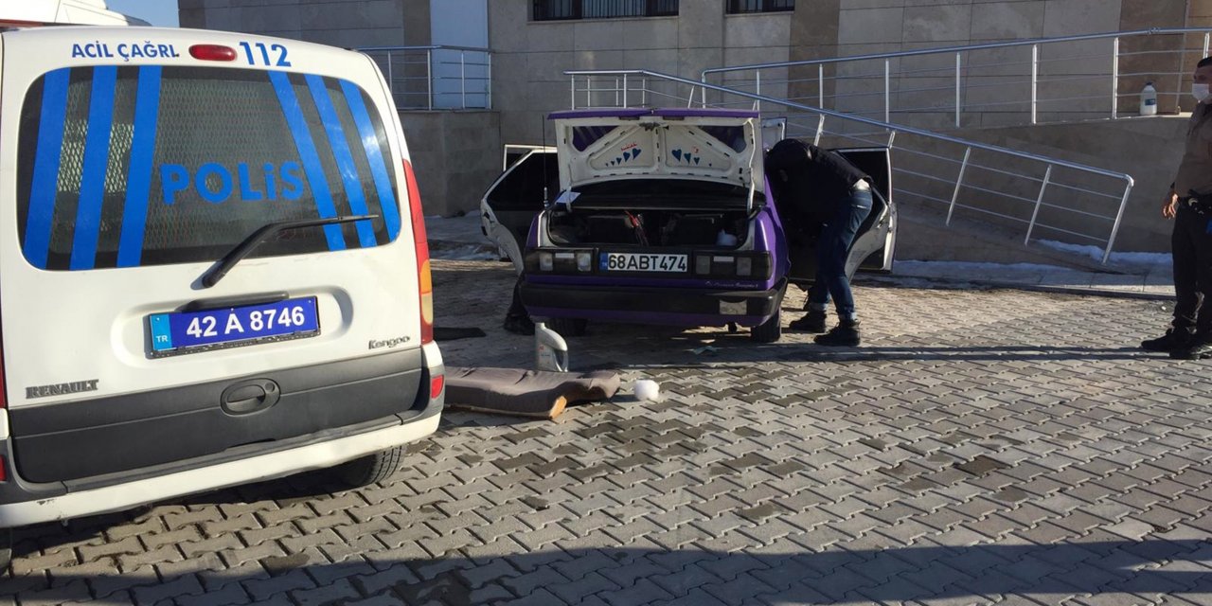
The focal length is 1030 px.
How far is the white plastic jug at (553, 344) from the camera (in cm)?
667.2
